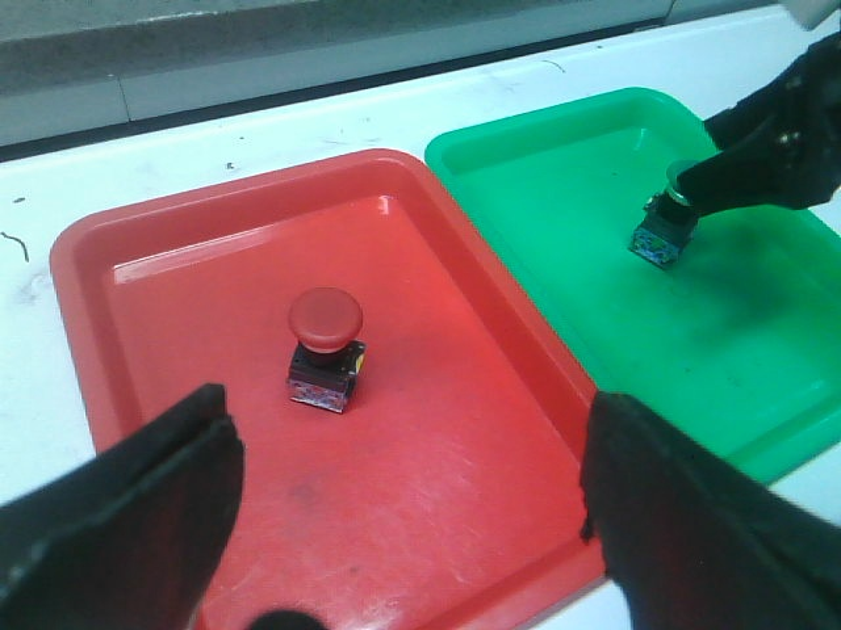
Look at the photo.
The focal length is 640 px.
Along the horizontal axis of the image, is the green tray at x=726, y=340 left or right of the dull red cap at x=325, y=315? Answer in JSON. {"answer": "right"}
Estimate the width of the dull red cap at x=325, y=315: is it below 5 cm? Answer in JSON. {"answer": true}
